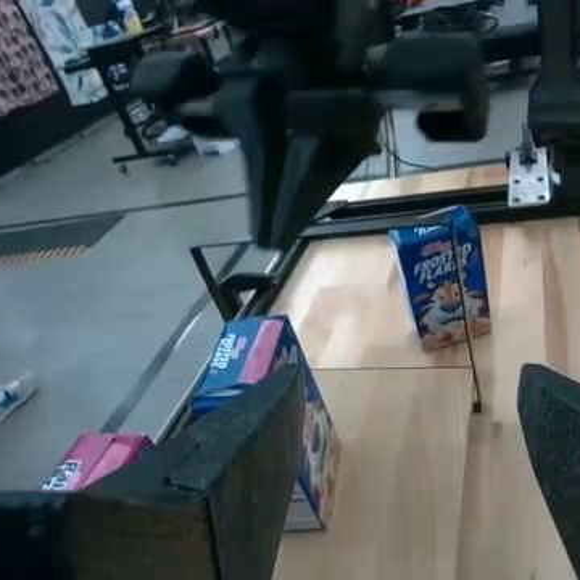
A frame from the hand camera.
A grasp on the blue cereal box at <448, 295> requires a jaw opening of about 72 millimeters.
